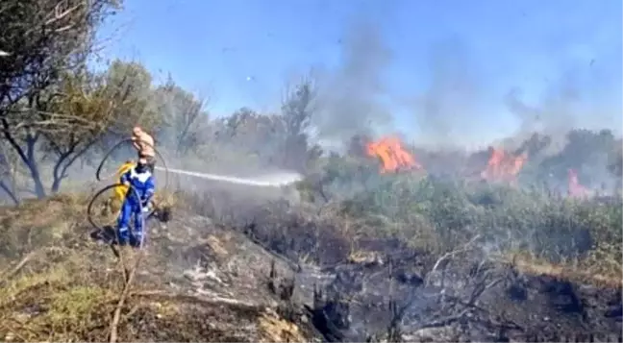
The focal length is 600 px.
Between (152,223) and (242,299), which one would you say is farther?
(152,223)

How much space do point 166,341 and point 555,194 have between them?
71.6 ft

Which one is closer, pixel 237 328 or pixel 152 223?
pixel 237 328

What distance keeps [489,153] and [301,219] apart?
84.8 ft

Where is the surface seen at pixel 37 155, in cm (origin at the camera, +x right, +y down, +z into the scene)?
(-1252, -75, 2756)

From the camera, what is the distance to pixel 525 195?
76.1 feet

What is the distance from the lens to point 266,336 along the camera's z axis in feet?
23.0

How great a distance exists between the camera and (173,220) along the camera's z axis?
12.4 m

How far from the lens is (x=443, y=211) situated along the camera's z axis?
19.1 meters

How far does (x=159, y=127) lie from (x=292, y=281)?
38.1 ft

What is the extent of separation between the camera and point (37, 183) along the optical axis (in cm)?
1605

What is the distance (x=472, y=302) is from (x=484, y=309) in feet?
0.75

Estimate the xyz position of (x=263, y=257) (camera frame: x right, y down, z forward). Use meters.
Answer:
(-0.99, 1.79, 12.57)

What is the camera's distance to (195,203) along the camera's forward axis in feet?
58.9

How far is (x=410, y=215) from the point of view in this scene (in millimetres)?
19594

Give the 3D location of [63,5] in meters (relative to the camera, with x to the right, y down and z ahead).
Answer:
(-3.55, -2.38, 8.62)

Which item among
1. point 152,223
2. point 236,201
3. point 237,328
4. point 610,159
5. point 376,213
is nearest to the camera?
point 237,328

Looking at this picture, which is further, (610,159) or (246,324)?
(610,159)

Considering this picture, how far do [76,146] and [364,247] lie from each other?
7995 millimetres

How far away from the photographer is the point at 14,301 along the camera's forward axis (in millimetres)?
6625

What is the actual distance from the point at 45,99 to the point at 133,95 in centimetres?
529

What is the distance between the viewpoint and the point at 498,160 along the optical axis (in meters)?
39.2

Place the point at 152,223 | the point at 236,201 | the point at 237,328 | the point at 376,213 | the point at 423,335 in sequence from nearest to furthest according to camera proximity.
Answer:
the point at 237,328
the point at 423,335
the point at 152,223
the point at 376,213
the point at 236,201
